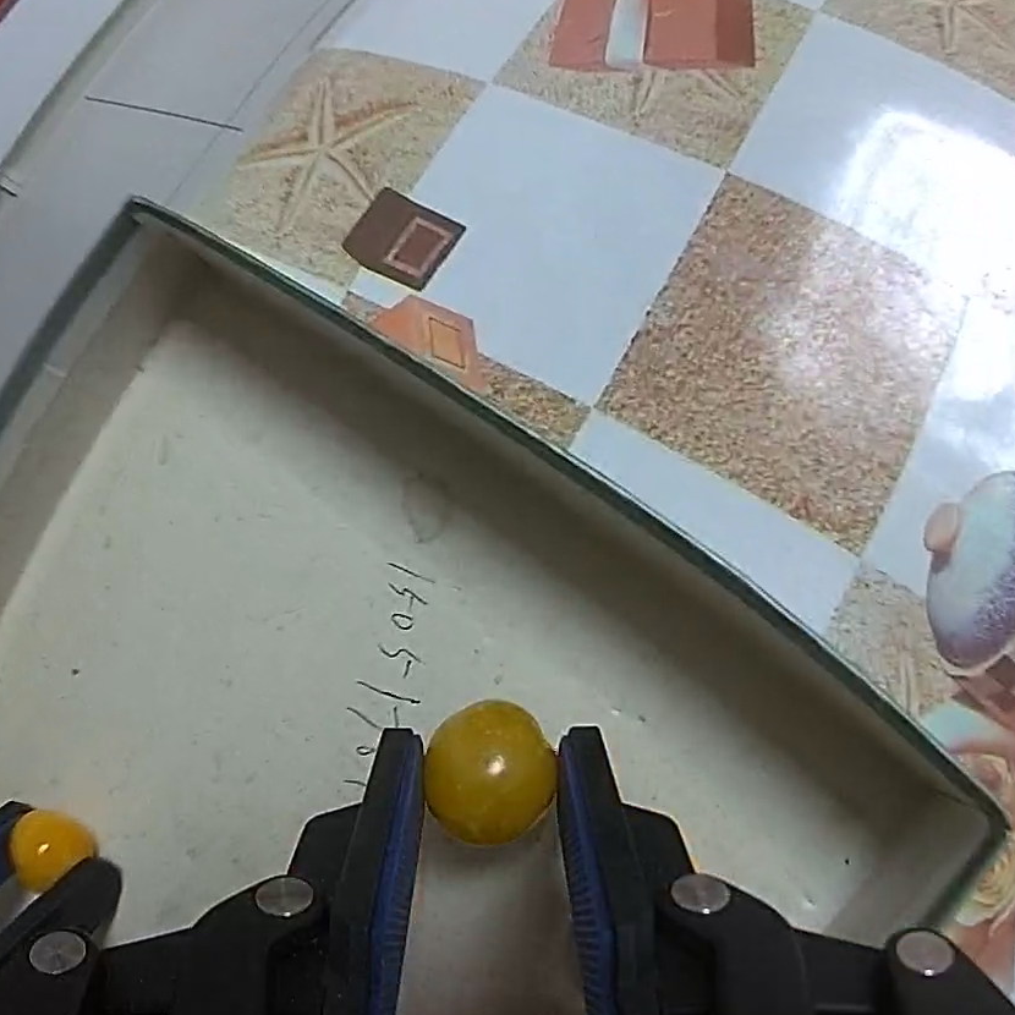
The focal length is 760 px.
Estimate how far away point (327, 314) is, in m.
0.13
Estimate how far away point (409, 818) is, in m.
0.10
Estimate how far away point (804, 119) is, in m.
0.14
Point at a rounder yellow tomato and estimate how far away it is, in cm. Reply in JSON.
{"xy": [489, 773], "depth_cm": 11.7}
